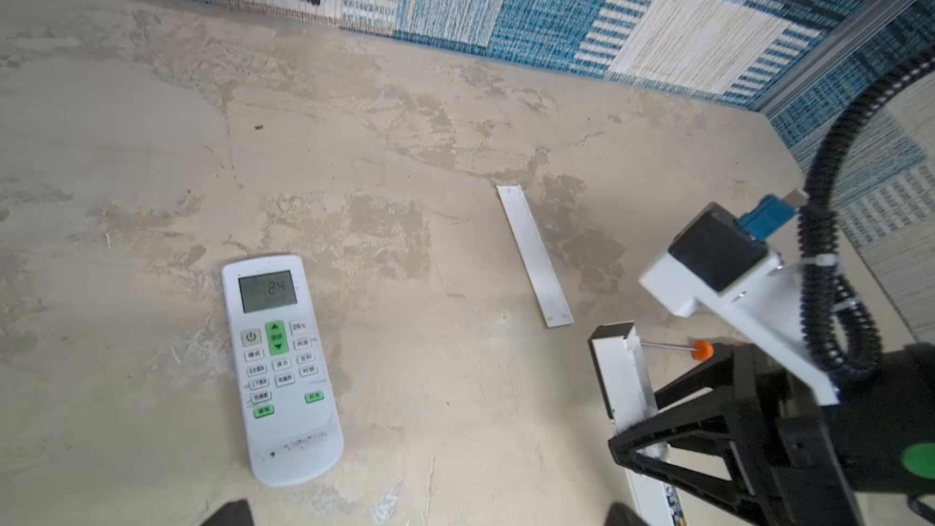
A point further along the ray from the long white remote control past the button-faced remote lies on which side of the button-faced remote, left or right?
left
Suppose the button-faced remote slid a tiny bit right within the picture. Would its on-screen distance from the long white remote control grow?
no
